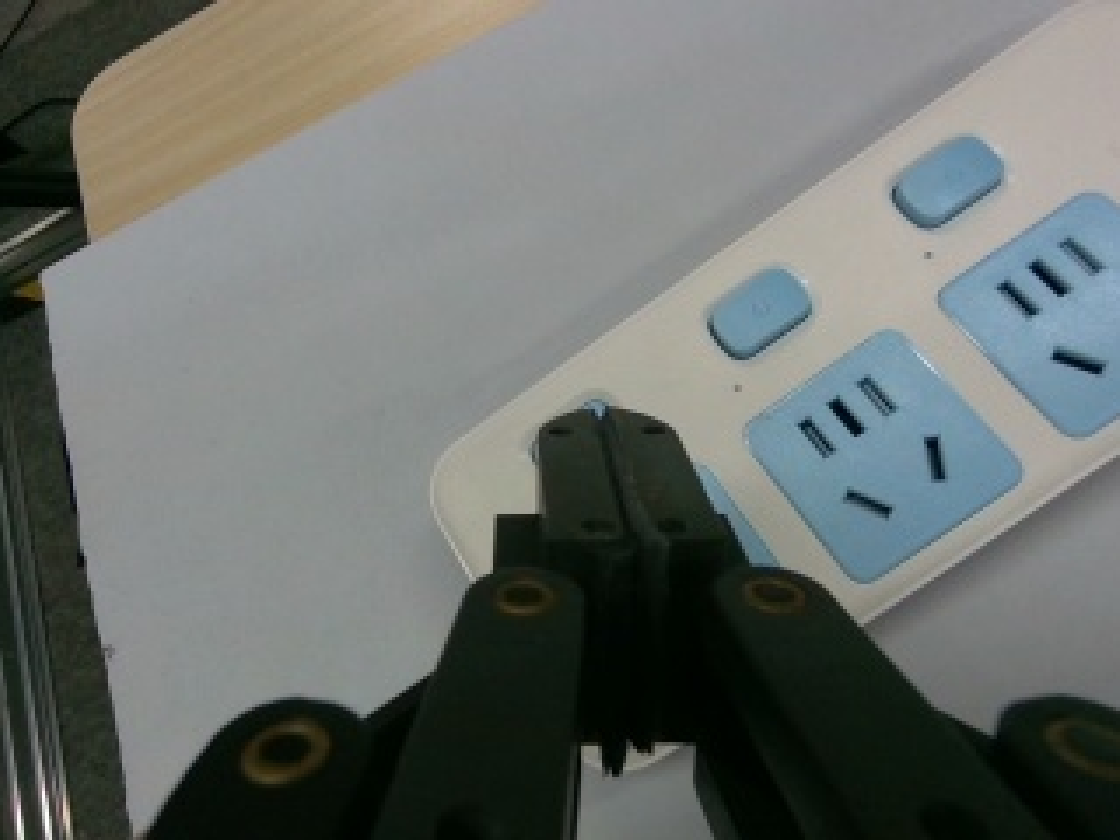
### If this photo were printed and then turned round through a full circle, which side would the power strip be on, left or right?
right

### If the image were displayed upside down on a monitor, which of the small blue button seen at <953, 176> or the power strip would a viewer see further up the screen?
the power strip

